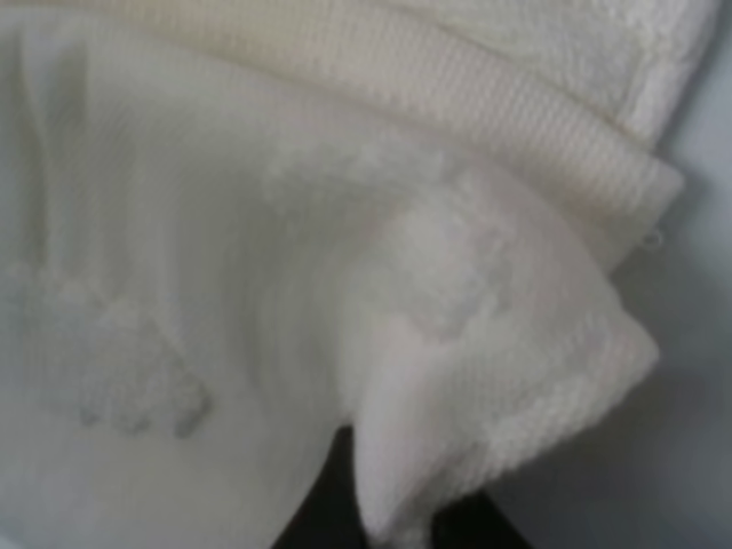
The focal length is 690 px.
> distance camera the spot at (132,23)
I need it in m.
Roughly 0.120 m from the viewpoint.
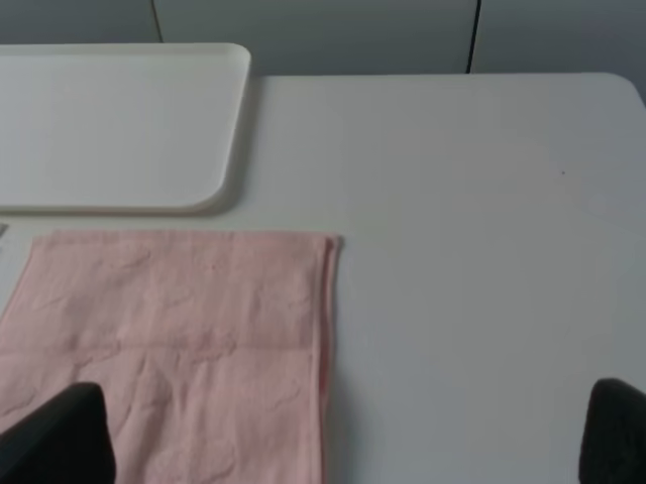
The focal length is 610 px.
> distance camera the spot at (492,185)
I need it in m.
Roughly 0.543 m from the viewpoint.
